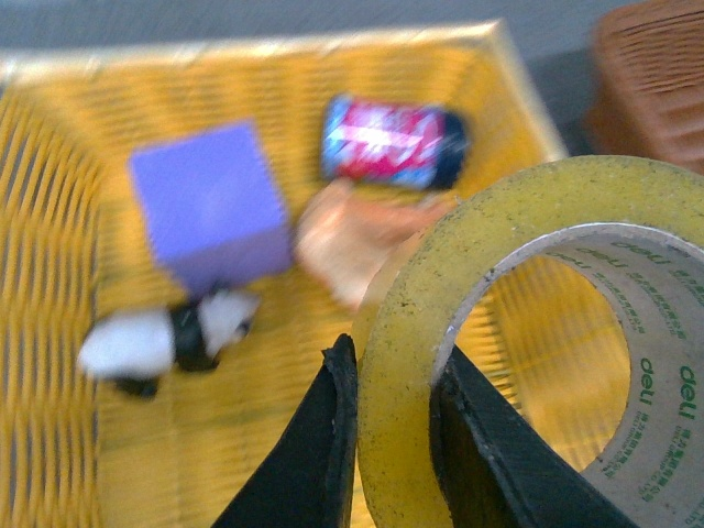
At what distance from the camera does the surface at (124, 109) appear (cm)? Around 24.4 cm.
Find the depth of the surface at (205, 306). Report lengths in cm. That's 20.1 cm.
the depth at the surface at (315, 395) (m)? 0.077 m.
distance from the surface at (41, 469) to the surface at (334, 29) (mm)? My estimate is 325 mm.
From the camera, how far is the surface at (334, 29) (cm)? That's 32.9 cm.
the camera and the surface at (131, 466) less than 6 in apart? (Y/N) N.
